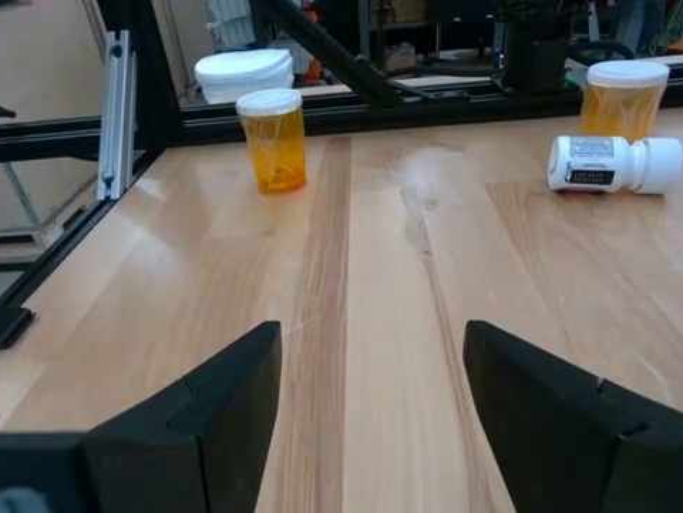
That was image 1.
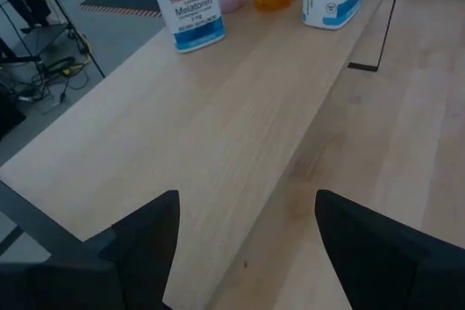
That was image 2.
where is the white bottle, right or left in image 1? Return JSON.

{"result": "right"}

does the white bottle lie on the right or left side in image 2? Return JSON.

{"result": "right"}

